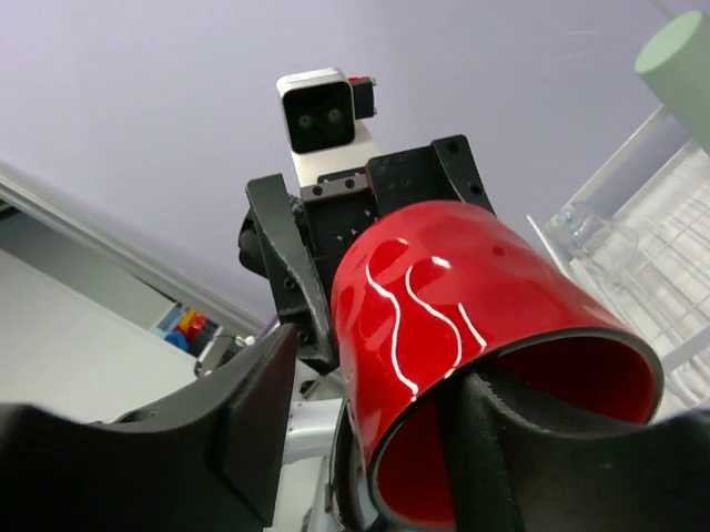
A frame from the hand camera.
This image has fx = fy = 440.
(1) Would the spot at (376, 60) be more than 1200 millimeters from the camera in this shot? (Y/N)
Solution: N.
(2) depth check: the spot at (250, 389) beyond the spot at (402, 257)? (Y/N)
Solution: N.
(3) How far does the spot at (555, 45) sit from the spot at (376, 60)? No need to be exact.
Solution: 223 millimeters.
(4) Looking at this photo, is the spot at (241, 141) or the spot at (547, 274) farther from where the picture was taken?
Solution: The spot at (241, 141).
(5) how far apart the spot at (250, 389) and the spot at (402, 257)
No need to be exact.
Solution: 70 millimeters.
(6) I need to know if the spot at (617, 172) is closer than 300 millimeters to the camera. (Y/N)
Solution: N.
